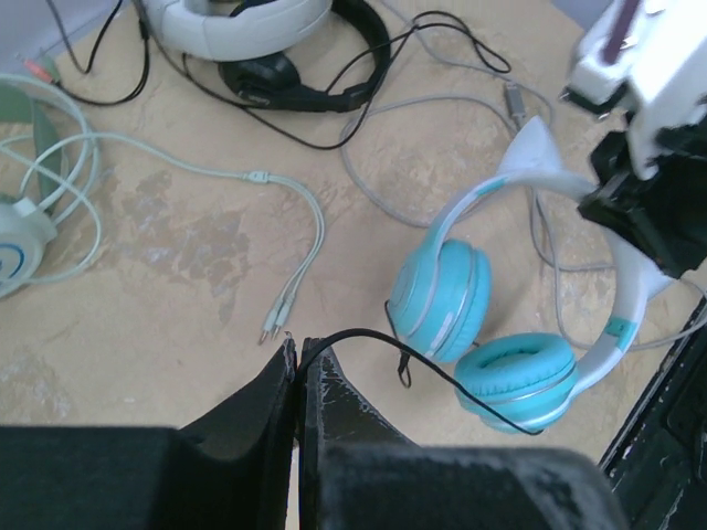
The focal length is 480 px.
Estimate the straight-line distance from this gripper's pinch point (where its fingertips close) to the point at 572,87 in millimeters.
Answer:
179

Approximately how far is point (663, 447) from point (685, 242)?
0.32 m

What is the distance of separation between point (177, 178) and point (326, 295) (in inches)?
7.69

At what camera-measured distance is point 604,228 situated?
1.189 ft

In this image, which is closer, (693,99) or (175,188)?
(693,99)

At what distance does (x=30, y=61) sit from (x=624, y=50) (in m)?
0.55

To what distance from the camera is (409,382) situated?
1.523ft

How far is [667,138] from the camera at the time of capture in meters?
0.23

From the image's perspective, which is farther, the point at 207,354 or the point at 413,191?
the point at 413,191

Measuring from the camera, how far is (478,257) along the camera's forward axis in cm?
33.4

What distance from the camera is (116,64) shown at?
50.5 cm

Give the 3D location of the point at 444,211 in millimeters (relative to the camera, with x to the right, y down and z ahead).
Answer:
(65, -38, 345)

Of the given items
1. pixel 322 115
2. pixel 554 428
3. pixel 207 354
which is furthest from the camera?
pixel 322 115

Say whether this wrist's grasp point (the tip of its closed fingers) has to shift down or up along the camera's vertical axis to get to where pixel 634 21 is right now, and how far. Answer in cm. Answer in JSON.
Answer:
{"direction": "up", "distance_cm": 13.3}

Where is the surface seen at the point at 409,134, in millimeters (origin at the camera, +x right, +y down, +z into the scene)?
(62, -147, 538)

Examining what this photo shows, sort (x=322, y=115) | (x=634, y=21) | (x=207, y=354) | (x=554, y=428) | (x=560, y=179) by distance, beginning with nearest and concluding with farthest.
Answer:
(x=634, y=21)
(x=560, y=179)
(x=207, y=354)
(x=554, y=428)
(x=322, y=115)

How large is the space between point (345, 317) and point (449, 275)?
0.561 feet

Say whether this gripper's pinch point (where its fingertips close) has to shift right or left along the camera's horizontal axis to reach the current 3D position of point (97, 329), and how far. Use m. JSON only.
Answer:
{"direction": "left", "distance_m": 0.225}

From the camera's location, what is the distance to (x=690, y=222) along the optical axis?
25.0 cm

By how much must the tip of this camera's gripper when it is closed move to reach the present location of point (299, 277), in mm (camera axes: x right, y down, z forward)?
(-40, -14, 325)

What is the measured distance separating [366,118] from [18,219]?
35.3 centimetres

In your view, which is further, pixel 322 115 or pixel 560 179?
pixel 322 115

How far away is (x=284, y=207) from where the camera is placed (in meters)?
0.49

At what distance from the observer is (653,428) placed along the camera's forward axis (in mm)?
486

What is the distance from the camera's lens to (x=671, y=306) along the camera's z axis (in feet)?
1.75

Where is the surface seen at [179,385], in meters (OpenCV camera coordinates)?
(-0.161, 0.111, 0.430)

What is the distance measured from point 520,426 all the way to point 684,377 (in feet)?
0.94
